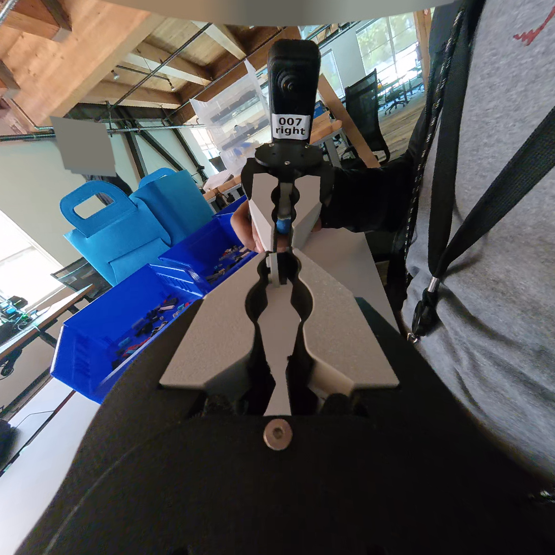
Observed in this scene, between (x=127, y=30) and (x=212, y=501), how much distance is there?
4.404 metres

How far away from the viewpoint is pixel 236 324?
0.083 m

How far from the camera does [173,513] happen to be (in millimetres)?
40

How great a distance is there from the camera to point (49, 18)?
2605 mm

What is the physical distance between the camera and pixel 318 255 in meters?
0.440

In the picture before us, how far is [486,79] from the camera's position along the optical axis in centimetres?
13.0

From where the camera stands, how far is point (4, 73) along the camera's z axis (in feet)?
10.110

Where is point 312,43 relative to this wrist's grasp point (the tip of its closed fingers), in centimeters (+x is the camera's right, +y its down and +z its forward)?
(2.8, -17.0, 3.3)

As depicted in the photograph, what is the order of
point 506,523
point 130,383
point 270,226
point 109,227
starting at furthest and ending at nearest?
point 109,227 → point 270,226 → point 130,383 → point 506,523

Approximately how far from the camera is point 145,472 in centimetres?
4.5

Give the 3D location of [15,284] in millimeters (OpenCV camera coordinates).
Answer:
(-3554, 88, 3158)

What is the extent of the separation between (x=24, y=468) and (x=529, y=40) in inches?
25.57

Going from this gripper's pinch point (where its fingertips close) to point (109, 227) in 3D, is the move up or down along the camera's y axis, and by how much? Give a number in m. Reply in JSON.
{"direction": "up", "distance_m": 0.117}

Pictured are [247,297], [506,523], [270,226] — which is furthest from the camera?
[270,226]

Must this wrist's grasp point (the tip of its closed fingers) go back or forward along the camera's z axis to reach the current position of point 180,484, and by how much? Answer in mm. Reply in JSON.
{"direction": "back", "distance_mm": 109}

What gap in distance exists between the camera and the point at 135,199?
591mm

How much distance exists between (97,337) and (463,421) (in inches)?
26.40

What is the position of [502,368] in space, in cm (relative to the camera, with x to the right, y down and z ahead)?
(13.3, 5.4, 13.8)

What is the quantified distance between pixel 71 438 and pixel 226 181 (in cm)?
165.7

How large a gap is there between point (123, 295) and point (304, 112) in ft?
1.838

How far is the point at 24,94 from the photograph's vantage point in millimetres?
3283

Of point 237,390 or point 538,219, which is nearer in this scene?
point 237,390

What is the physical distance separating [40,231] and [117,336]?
4.389 metres

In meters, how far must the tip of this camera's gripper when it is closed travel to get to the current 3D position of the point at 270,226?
0.039

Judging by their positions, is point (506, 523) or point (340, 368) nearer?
point (506, 523)

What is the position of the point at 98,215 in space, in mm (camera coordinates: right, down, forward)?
(-466, -161, 606)

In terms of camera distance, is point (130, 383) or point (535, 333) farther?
point (535, 333)
